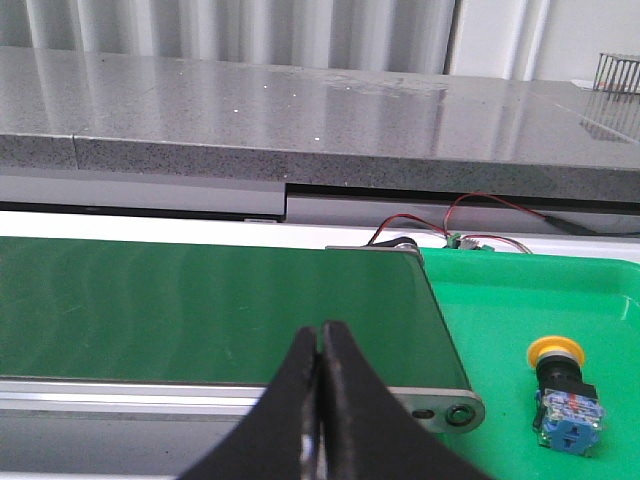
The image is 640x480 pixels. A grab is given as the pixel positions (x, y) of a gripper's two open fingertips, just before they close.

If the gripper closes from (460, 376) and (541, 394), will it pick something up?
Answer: No

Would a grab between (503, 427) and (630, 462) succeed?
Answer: Yes

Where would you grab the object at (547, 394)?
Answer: [[524, 357], [599, 458]]

